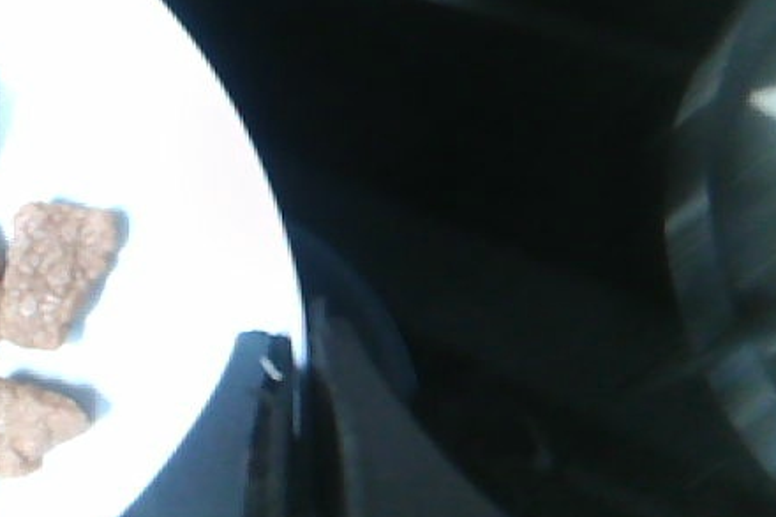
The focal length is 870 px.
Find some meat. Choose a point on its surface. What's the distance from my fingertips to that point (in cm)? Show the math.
Where the fingertips would meet: at (304, 394), depth ≈ 11.7 cm
Meat: at (62, 251), depth ≈ 14.1 cm
Ahead = object depth - fingertip depth = 14.1 - 11.7 = 2.4 cm
Right of the fingertips ≈ -3.8 cm
Down from the fingertips ≈ -1.6 cm
Straight-line distance = √(ahead² + right² + down²) = √(2.4² + (-3.8)² + (-1.6)²) = 4.8 cm
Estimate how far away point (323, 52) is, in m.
0.25
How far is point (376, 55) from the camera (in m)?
0.25
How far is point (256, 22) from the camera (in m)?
0.26
